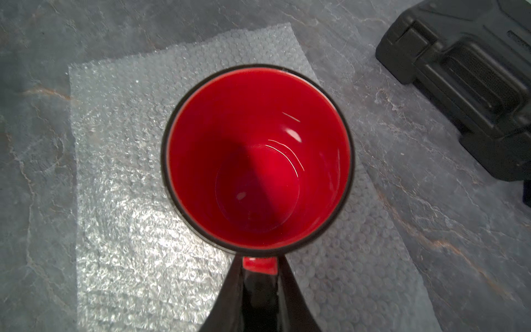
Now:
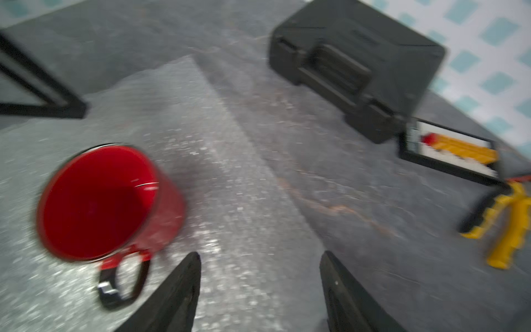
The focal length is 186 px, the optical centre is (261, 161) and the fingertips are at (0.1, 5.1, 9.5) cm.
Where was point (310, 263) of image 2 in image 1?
[406, 301]
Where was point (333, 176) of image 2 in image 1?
[440, 205]
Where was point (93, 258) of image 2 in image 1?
[217, 239]
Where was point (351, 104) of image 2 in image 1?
[488, 124]
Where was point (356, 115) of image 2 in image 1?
[491, 139]
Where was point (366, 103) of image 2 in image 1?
[518, 128]
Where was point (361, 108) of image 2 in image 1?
[506, 132]
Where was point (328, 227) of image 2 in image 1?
[429, 263]
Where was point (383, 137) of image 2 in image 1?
[518, 175]
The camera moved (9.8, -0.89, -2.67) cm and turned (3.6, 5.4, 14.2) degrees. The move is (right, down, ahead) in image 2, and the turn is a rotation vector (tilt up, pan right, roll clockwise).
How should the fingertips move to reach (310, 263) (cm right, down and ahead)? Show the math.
Same point in image 1: (406, 301)
Lens distortion: small
Corrected for the turn = (406, 301) rotated by (-3.6, -5.4, -14.2) degrees = (414, 271)
Disparity in x = 414 - 310 = 104 px
Pixels from centre = 414 - 261 = 153 px
Depth = (focal length * move right - pixels from centre * move ahead) / disparity = (186 * 9.8 - 153 * (-2.67)) / 104 = (1822.8 - (-408.51)) / 104 = 2231.31 / 104 = 21.5 cm
Right of the camera ~ 5.7 cm
Down from the camera ~ 11.1 cm
Offset = (right, down, depth) - fingertips = (5.7, 11.1, 21.5) - (0.1, 5.1, 9.5) = (5.6, 6.0, 12.0) cm
Would the fingertips close on that exact spot? no
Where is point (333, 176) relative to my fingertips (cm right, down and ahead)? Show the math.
Same point in image 1: (440, 205)
Lens distortion: small
Corrected for the turn = (440, 205) rotated by (-3.6, -5.4, -14.2) degrees = (417, 173)
Disparity in x = 417 - 333 = 84 px
Pixels from centre = 417 - 261 = 156 px
Depth = (focal length * move right - pixels from centre * move ahead) / disparity = (186 * 9.8 - 156 * (-2.67)) / 84 = (1822.8 - (-416.52)) / 84 = 2239.32 / 84 = 26.7 cm
Right of the camera = (x - centre x) * depth / focal length = (333 - 261) * 26.7 / 186 = 10.3 cm
Down from the camera = (y - centre y) * depth / focal length = (176 - 161) * 26.7 / 186 = 2.2 cm
Offset = (right, down, depth) - fingertips = (10.3, 2.2, 26.7) - (0.1, 5.1, 9.5) = (10.2, -2.9, 17.2) cm
Would the fingertips close on that exact spot? no
